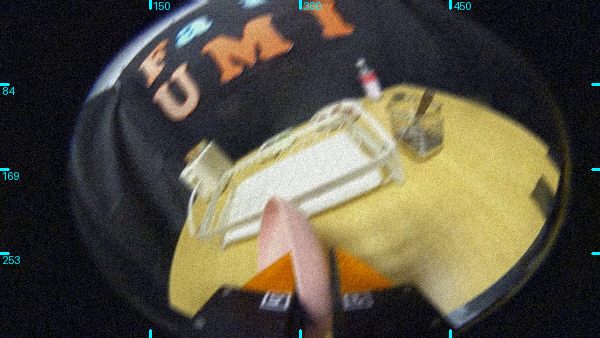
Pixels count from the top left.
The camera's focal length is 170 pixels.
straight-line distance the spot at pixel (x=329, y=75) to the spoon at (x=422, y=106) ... 0.58 metres.
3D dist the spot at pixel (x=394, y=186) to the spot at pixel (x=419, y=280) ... 0.17 metres.
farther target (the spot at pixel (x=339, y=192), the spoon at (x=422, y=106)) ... The spot at pixel (x=339, y=192).
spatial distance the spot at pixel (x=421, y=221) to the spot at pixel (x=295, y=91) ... 0.71 metres.
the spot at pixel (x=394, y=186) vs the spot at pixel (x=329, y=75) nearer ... The spot at pixel (x=394, y=186).
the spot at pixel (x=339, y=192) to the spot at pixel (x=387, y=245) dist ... 0.14 metres.
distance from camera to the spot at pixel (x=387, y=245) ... 0.17 metres.
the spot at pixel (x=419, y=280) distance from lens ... 0.11 metres.
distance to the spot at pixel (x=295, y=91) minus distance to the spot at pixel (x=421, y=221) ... 0.51 metres.
